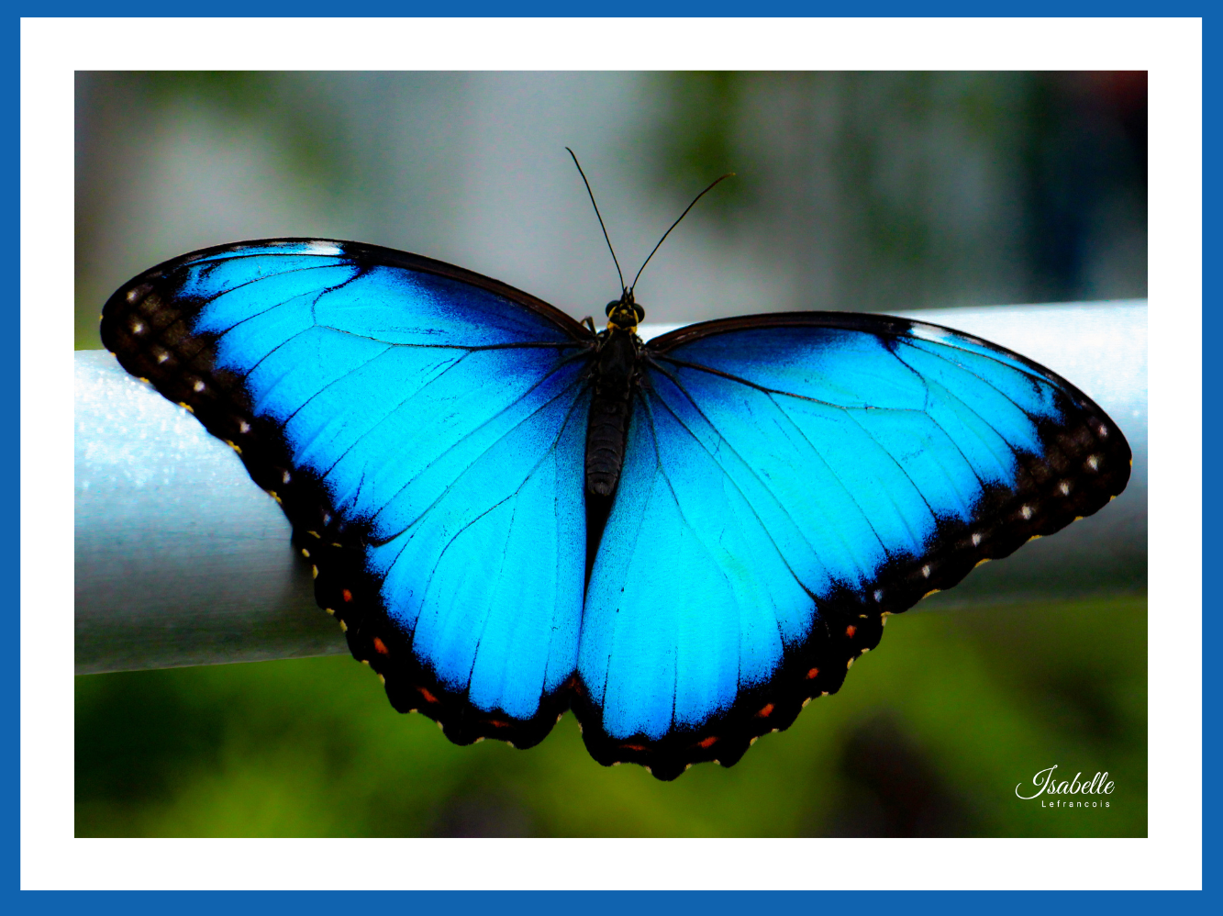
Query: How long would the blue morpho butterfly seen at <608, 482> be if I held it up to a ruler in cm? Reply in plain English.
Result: I'd say 11.5 centimeters.
